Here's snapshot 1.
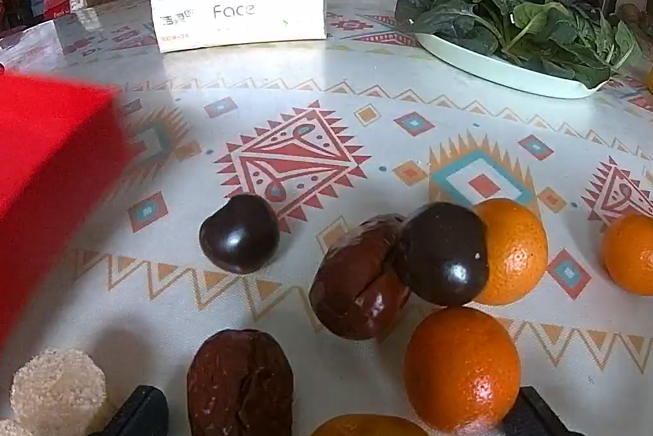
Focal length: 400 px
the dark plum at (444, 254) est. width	3 centimeters.
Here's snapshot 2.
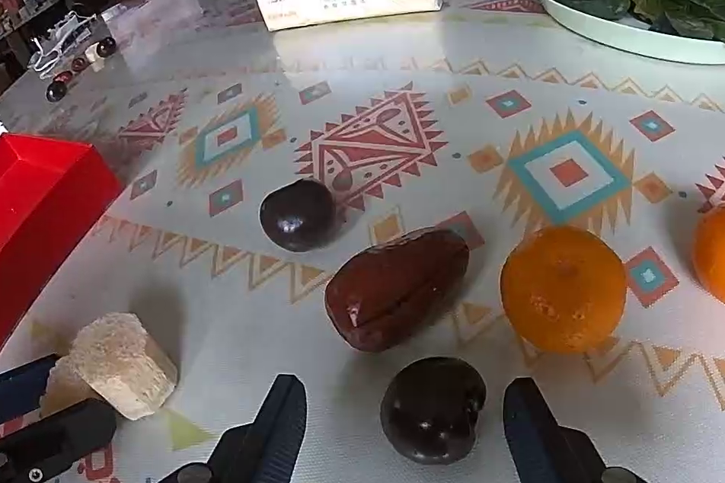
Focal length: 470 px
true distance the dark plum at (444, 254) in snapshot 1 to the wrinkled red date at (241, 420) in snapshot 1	6 centimeters.
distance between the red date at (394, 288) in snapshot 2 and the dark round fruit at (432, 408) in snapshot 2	3 centimeters.
